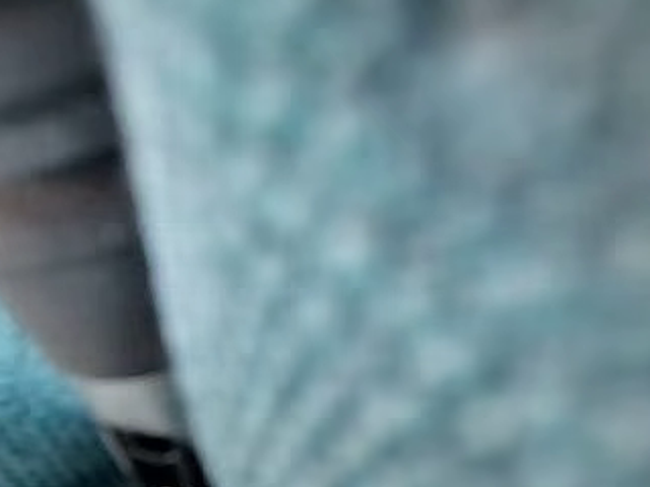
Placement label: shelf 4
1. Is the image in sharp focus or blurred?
The image is blurred.
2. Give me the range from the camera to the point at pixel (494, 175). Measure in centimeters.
4.6
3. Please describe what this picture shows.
The picture is a very blurry close-up of a pale teal, mottled surface, with a dark grey-brown form along the left edge and a patch of brighter blue at the lower left.
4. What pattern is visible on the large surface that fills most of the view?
It has a mottled pattern of pale, blurred spots.
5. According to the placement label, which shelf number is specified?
Shelf 4
